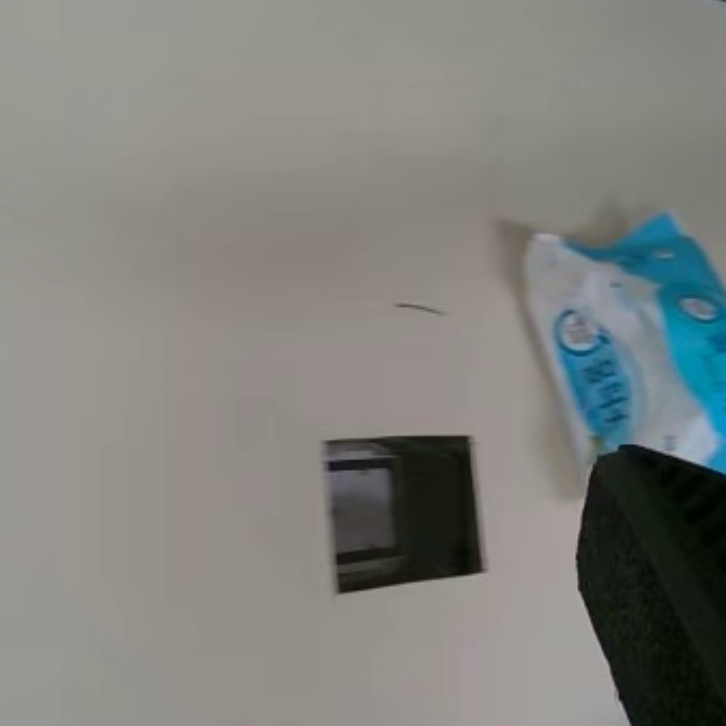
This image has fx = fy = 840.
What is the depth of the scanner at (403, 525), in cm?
35.0
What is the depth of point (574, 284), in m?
0.385
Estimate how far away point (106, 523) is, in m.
0.301
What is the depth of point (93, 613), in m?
0.294
